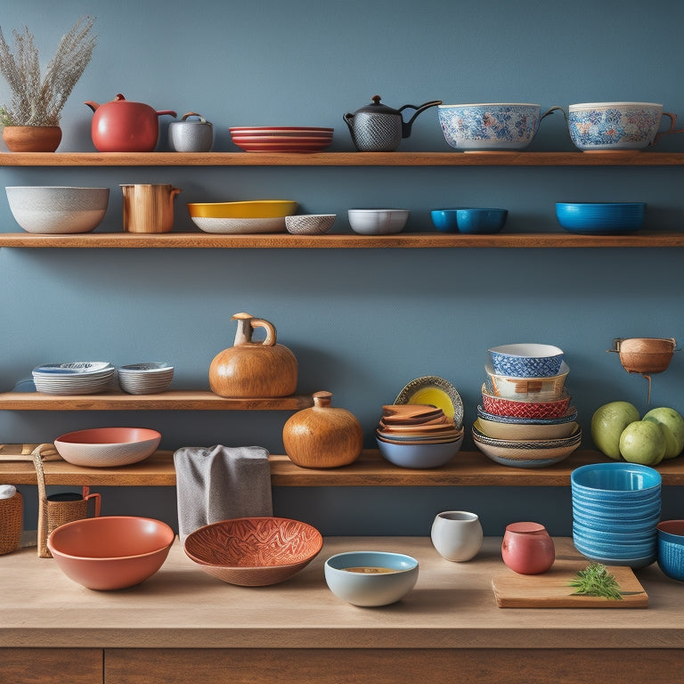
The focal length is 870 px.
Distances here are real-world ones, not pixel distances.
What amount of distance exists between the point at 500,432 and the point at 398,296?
510 mm

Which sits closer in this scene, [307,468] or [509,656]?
[509,656]

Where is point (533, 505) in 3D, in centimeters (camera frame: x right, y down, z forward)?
(59, 51, 270)

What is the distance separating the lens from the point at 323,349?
8.71ft

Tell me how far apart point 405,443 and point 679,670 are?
0.88 metres

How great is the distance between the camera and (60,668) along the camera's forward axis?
203cm

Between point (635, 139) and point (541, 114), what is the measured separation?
31 centimetres

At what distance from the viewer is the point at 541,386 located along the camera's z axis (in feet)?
8.04

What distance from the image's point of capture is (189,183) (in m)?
2.60

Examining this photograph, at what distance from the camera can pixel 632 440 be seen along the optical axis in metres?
2.46

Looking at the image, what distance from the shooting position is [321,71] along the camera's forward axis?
2.54 meters

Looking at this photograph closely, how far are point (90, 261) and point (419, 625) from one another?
4.72 feet

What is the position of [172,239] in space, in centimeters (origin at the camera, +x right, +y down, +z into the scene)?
(-47, -28, 240)

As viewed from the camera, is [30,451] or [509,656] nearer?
[509,656]

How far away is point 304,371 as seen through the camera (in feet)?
8.73

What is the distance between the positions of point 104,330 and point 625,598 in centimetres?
165

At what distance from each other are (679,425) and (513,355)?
54 cm

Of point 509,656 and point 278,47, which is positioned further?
point 278,47

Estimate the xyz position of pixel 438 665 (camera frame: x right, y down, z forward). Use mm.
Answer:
(224, 749, 2016)

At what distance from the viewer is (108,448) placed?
2.46 m

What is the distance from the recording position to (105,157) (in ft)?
7.90
